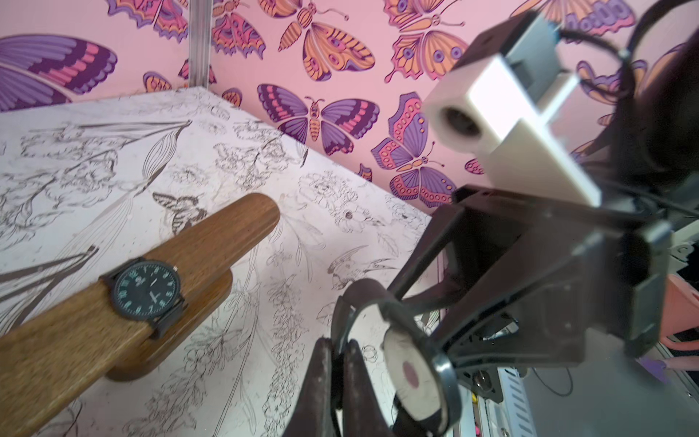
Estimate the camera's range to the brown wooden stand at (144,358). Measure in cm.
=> Somewhere near 20.5 cm.
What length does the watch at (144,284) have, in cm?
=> Somewhere around 5.7 cm.
